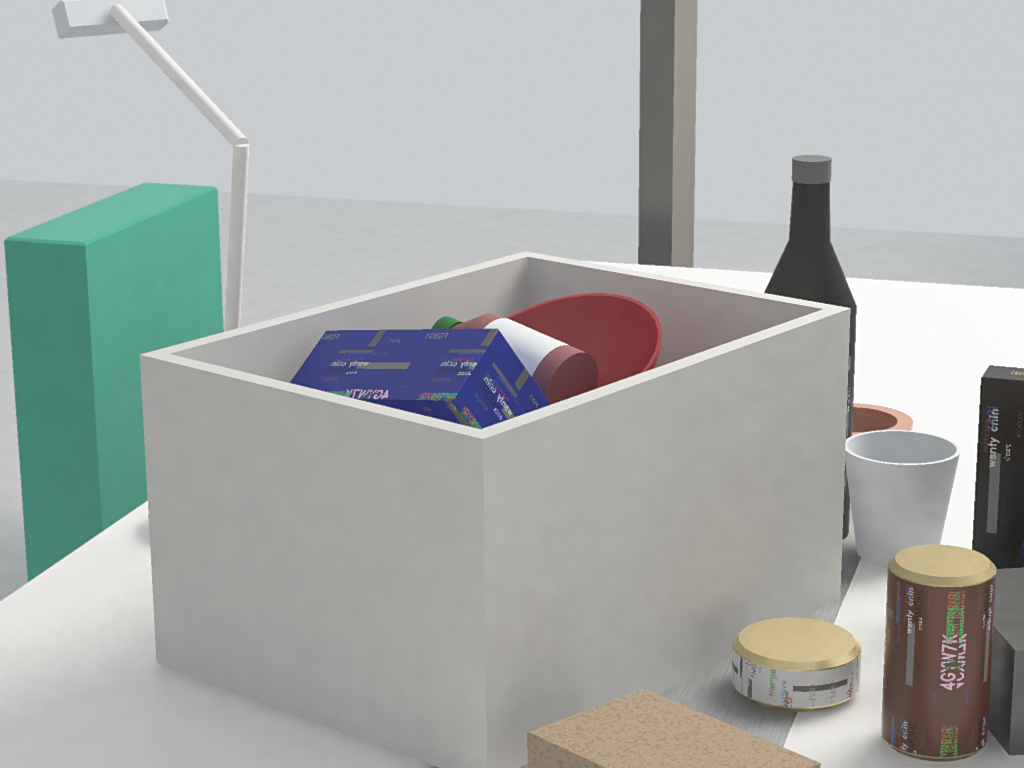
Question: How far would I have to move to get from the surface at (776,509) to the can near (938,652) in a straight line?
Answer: 0.22m

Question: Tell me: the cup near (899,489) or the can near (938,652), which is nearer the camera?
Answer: The can

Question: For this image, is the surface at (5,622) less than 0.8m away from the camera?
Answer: No

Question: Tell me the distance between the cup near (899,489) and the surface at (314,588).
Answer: 0.50m

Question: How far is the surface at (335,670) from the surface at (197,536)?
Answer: 0.14m

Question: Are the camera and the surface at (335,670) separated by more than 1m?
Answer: Yes

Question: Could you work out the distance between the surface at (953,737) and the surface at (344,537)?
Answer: 0.40m

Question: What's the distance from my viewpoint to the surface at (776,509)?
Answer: 1.58m

